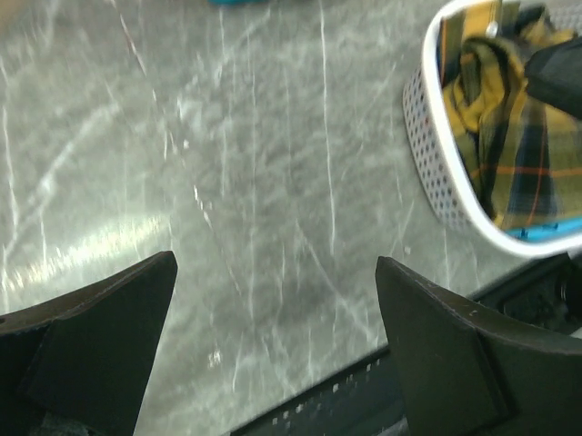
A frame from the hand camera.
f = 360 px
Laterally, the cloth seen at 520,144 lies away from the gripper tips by 19.7 cm right.
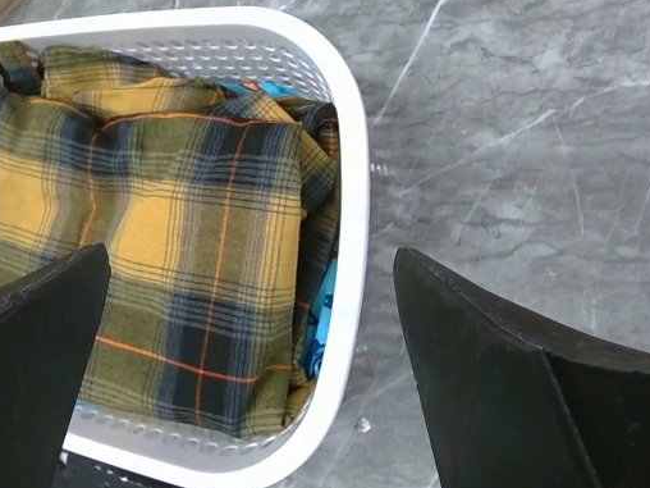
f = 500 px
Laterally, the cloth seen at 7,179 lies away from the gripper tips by 15.8 cm left.
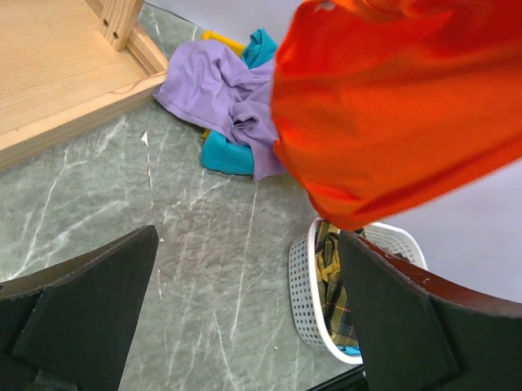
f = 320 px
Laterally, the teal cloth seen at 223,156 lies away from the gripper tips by 5.5 cm left.
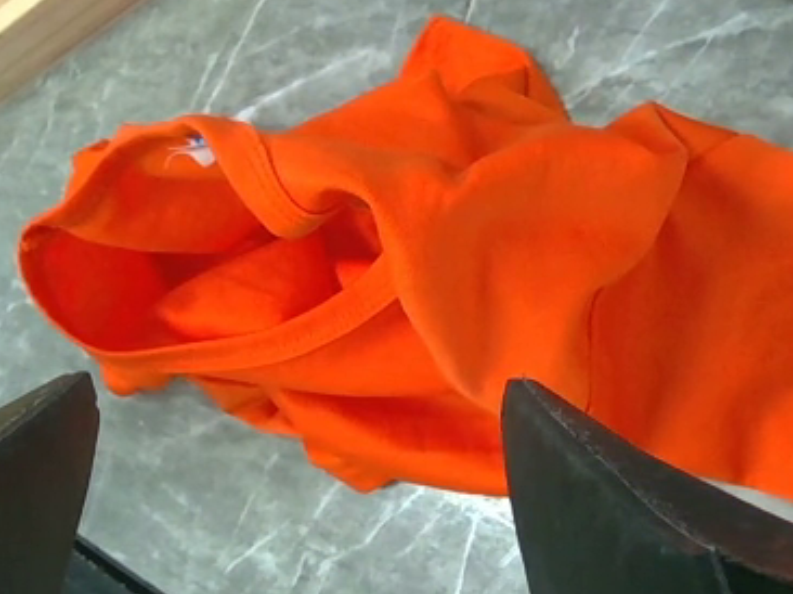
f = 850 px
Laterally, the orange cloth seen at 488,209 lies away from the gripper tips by 4.9 cm right.
